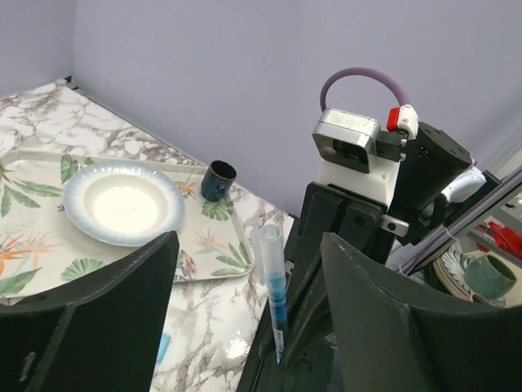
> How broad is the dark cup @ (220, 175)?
Around 5.9cm.
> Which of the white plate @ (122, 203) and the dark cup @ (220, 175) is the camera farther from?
The dark cup.
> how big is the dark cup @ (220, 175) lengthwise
Around 9.4cm.
